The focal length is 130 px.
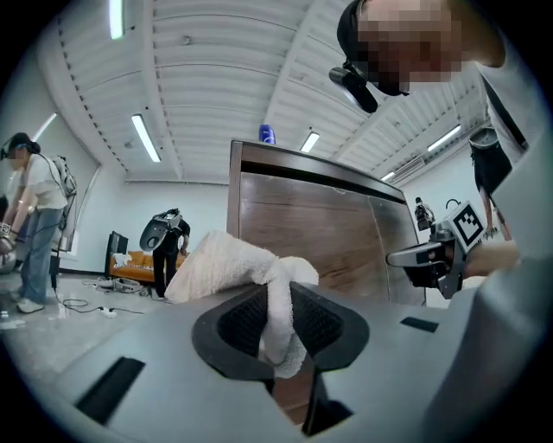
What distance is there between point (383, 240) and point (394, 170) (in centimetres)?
512.7

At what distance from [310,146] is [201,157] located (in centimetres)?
256.6

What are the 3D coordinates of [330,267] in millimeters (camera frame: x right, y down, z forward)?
(105, 95, 231)

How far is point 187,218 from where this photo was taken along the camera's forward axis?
10.065 feet

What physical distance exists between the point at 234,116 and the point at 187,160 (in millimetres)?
1746

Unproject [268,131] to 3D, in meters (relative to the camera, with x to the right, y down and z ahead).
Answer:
(-0.026, -0.295, 0.393)

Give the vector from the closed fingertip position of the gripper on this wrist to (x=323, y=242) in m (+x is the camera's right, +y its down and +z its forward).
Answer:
(0.085, -0.006, 0.134)

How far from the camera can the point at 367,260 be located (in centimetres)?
27.4

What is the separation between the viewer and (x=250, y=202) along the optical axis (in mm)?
217

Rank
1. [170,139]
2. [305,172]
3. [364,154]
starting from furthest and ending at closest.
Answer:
1. [364,154]
2. [170,139]
3. [305,172]

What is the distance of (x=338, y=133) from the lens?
2476 mm

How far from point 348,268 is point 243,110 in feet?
8.951

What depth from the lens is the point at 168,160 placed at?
2614mm

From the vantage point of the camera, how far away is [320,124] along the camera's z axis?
7.443 feet

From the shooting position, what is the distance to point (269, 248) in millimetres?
204

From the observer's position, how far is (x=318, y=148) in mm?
2917

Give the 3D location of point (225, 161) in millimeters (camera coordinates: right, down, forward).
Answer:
(-1291, -1467, 3085)

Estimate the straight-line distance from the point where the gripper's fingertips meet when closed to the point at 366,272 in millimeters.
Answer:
268

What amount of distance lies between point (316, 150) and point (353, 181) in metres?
3.200

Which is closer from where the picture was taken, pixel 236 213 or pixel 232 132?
pixel 236 213

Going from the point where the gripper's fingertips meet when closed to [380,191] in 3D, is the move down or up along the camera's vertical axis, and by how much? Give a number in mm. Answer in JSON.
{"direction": "up", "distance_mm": 152}

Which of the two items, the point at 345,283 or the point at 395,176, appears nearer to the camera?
the point at 345,283

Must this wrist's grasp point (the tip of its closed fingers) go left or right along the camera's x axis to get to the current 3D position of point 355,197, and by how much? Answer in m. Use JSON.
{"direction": "right", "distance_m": 0.214}

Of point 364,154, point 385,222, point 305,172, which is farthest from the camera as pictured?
point 364,154

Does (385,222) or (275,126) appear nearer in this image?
(385,222)

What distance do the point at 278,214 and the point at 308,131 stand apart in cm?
297.6

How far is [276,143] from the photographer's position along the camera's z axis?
8.904 feet
